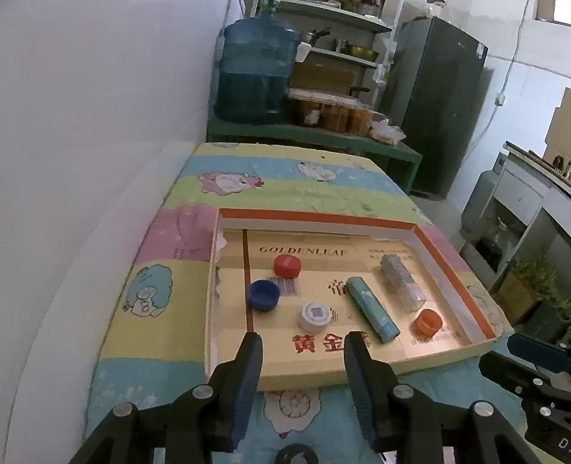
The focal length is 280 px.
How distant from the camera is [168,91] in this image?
0.373 meters

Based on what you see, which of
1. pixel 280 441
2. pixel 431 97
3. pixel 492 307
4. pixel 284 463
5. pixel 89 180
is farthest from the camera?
pixel 431 97

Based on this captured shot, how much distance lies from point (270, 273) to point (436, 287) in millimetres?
224

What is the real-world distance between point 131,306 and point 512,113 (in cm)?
239.1

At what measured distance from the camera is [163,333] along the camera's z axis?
0.218m

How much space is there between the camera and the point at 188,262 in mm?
301

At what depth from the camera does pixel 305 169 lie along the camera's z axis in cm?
60.6

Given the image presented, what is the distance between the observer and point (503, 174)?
1.091m

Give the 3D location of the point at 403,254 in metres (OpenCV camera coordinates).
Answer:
(0.174, 0.030, 0.378)

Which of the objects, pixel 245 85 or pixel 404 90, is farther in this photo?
pixel 404 90

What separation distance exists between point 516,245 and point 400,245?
1.295 meters

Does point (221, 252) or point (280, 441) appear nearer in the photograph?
point (280, 441)

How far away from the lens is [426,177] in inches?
81.50

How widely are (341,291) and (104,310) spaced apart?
0.248m

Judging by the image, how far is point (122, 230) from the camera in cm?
26.7

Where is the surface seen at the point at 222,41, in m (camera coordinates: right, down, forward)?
(-0.218, -0.646, 0.739)

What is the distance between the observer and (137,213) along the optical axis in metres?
0.311

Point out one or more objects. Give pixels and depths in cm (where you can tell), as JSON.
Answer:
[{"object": "clear lighter", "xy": [401, 282]}, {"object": "cartoon sheep cloth", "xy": [290, 170], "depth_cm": 58.5}, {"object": "shallow cardboard tray", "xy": [438, 285], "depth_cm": 32.9}, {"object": "black cap", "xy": [295, 461], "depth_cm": 13.6}, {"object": "white cap", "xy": [315, 316], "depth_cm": 24.4}, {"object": "teal lighter", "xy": [373, 308], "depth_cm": 26.1}]
